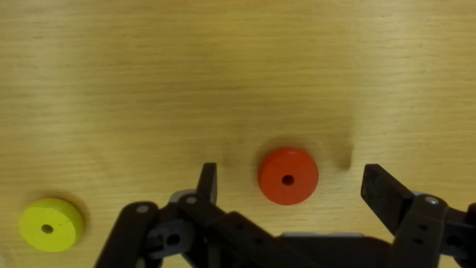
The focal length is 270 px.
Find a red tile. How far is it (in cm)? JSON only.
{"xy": [288, 169], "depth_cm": 16.5}
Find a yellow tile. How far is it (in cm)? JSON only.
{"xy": [51, 225], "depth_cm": 17.5}
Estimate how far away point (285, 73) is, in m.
0.154
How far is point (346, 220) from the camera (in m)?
0.189
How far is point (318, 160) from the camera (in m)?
0.173
